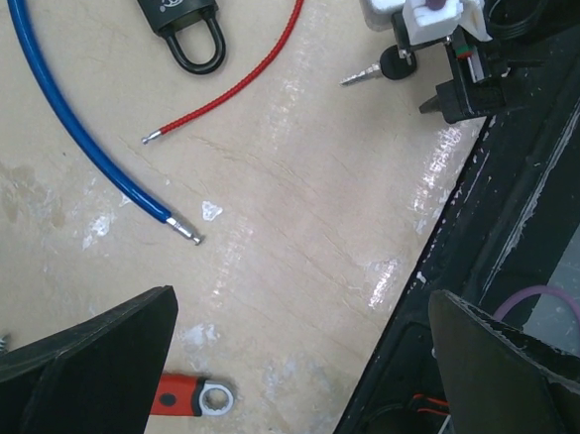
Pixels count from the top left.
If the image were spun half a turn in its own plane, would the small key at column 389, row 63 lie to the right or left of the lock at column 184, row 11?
left
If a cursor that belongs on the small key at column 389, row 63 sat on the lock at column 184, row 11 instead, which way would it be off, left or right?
left
